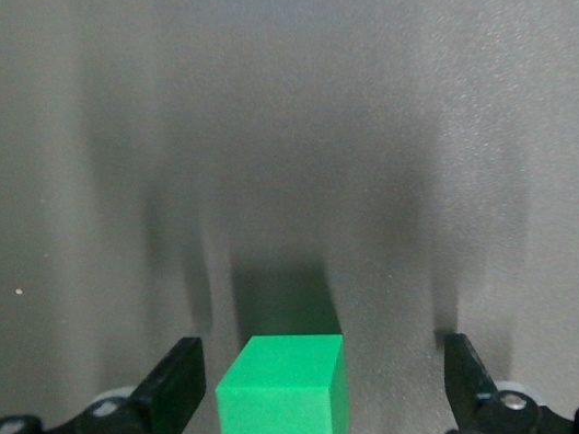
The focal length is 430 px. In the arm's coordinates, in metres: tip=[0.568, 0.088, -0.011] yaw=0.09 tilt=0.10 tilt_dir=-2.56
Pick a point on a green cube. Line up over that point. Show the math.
Green cube: at (282, 396)
Spot straight below the gripper: (325, 364)
Gap right in the picture ~ -0.007 m
Gap up in the picture ~ 0.012 m (measured parallel to the ground, though from here the point appears below the landing spot)
Picture right, in the arm's axes = (cos(yaw), sin(yaw)) = (cos(0.09), sin(0.09)) = (0.996, 0.090)
Picture up, in the arm's axes = (-sin(yaw), cos(yaw)) = (-0.090, 0.996)
Move = gap right * picture right + gap up * picture up = -0.007 * (0.996, 0.090) + 0.012 * (-0.090, 0.996) = (-0.008, 0.011) m
New position = tip + move = (0.568, 0.088) + (-0.008, 0.011) = (0.560, 0.099) m
Length of the move = sqrt((-0.008)**2 + 0.011**2) = 0.014 m
Lined up before moving (within 0.02 m)? 0.014 < 0.02, so yes
